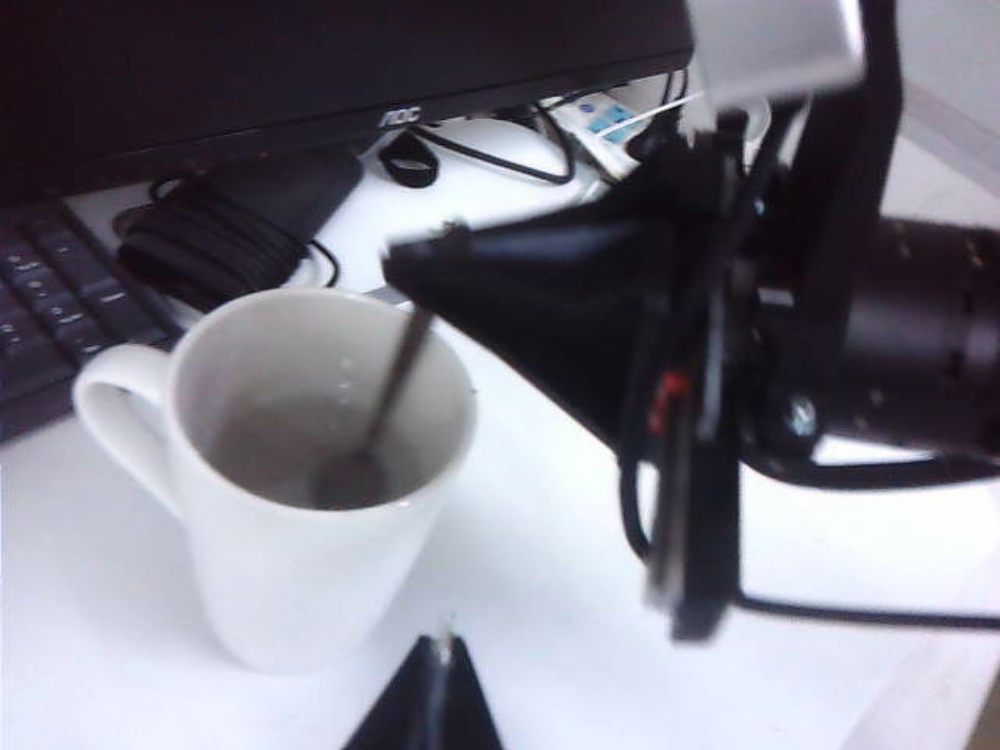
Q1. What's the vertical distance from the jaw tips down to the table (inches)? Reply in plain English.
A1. I'd estimate 7.1 inches.

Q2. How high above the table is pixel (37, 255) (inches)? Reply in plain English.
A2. Its height is 1.0 inches.

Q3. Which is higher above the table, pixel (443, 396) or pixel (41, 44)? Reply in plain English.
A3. It's pixel (41, 44).

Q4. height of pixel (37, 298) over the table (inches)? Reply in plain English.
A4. It's 1.0 inches up.

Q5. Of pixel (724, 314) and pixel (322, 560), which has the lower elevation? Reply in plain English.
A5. It's pixel (322, 560).

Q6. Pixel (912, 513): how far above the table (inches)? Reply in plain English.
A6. It's 0.0 inches up.

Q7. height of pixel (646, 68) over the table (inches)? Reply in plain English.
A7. It's 3.7 inches up.

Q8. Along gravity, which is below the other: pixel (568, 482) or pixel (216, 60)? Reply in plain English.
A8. It's pixel (568, 482).

